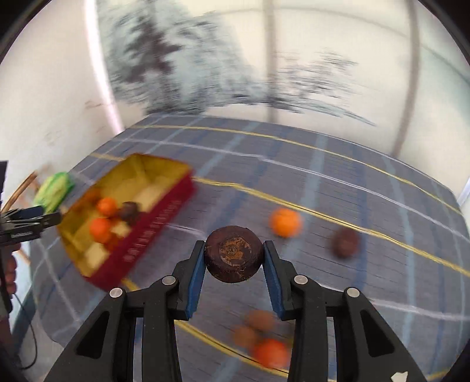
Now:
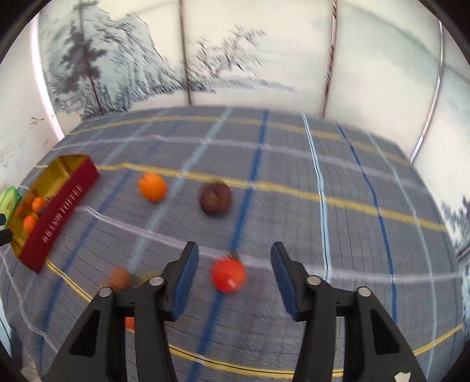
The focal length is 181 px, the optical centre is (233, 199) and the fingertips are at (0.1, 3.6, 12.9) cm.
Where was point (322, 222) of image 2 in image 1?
[410, 268]
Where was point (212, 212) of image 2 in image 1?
[344, 255]
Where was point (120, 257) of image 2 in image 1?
[249, 295]
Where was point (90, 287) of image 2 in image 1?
[211, 327]
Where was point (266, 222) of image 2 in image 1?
[377, 266]
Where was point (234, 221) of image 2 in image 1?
[356, 264]
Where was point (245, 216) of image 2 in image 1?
[364, 260]
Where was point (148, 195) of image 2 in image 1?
[279, 230]
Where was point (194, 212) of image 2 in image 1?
[324, 252]
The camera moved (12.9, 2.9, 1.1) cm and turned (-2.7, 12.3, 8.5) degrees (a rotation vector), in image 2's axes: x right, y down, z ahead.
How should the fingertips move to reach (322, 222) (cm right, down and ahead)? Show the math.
Same point in image 1: (410, 268)
Lens distortion: too large to triangulate
Estimated depth ≈ 20.7 cm
Right of the camera ≈ 11.2 cm
Down from the camera ≈ 2.8 cm
From the fingertips = (right, down, depth) - fingertips = (11.2, 2.8, 20.7) - (0.1, 3.6, 12.9) = (11.1, -0.8, 7.8) cm
Would closing now pinch that exact spot? no
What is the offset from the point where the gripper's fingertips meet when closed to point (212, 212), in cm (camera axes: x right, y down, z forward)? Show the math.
Same point in image 1: (344, 255)
Lens distortion: too large to triangulate
Estimated depth ≈ 20.7 cm
Right of the camera = (x - centre x) · depth / focal length = (212 - 233) · 20.7 / 181 = -2.4 cm
Down from the camera = (y - centre y) · depth / focal length = (212 - 199) · 20.7 / 181 = 1.5 cm
From the fingertips = (right, down, depth) - fingertips = (-2.4, 1.5, 20.7) - (0.1, 3.6, 12.9) = (-2.5, -2.1, 7.8) cm
Would closing now pinch that exact spot? no
